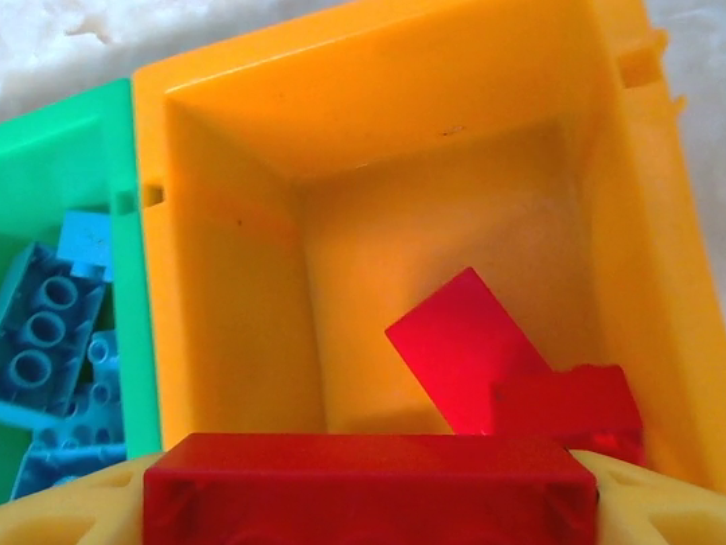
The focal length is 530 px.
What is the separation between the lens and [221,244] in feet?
0.476

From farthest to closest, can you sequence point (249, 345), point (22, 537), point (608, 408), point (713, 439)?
1. point (249, 345)
2. point (608, 408)
3. point (713, 439)
4. point (22, 537)

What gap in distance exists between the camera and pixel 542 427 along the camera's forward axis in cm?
12.2

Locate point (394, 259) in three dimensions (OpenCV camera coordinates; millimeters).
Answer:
(11, -5, 190)

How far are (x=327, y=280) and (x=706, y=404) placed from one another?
0.427 feet

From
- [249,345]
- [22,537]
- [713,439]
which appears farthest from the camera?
[249,345]

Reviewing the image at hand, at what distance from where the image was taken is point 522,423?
12.5 cm

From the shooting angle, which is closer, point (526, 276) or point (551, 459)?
point (551, 459)

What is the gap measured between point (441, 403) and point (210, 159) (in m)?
0.094

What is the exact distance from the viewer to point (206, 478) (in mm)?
74

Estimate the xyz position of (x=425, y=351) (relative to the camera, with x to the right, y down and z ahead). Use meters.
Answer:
(0.018, 0.023, 0.151)

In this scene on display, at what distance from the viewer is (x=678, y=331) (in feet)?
0.315

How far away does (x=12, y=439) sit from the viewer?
202mm

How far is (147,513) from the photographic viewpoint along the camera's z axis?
7.6cm

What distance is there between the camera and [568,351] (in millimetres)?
168

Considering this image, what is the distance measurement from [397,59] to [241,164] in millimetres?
59

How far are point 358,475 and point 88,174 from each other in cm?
14.7

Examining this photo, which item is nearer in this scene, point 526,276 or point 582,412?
point 582,412

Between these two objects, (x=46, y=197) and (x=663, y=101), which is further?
(x=46, y=197)

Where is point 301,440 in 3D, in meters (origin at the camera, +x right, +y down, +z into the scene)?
(-0.010, 0.027, 0.086)

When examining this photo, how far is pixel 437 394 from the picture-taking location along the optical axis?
0.489 ft

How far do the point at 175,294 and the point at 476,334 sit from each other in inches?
3.17
